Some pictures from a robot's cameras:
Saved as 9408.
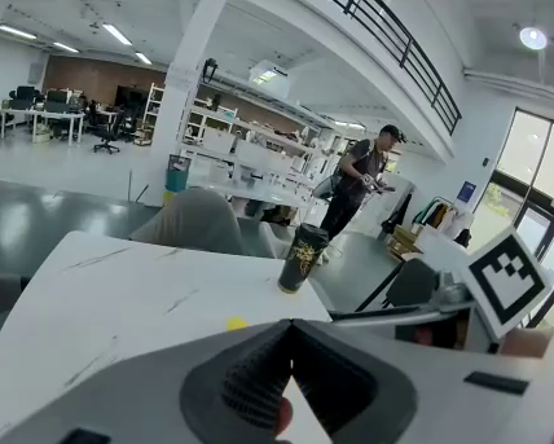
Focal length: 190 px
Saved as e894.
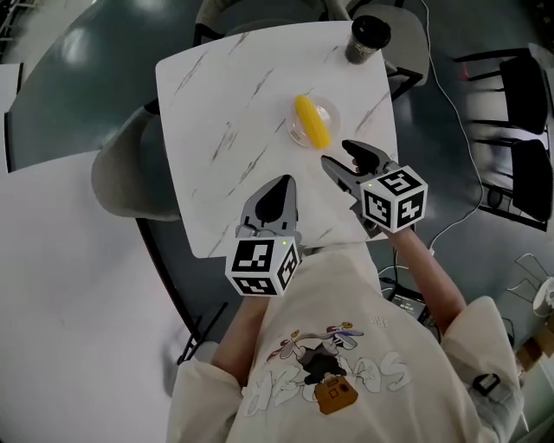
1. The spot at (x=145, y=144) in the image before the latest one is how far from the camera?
It's 5.44 meters away.
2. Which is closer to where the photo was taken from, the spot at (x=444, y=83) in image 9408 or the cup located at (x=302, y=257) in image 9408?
The cup located at (x=302, y=257) in image 9408.
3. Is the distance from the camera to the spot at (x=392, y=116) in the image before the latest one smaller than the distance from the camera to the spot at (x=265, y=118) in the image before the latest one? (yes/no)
Yes
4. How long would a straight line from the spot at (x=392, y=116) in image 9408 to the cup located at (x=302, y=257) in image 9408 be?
approx 4.02 meters
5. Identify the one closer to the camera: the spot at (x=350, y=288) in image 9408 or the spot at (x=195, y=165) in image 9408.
the spot at (x=350, y=288) in image 9408
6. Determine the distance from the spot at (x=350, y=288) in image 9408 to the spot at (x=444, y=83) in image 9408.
Looks like 4.38 meters.
